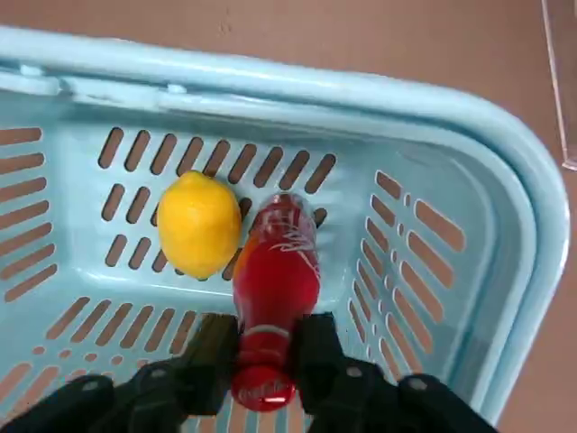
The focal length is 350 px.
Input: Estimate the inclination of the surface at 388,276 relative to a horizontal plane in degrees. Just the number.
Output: 83
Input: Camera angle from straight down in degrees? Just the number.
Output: 20
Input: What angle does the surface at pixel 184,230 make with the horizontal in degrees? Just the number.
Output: 5
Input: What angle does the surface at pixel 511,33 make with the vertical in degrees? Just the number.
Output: 90
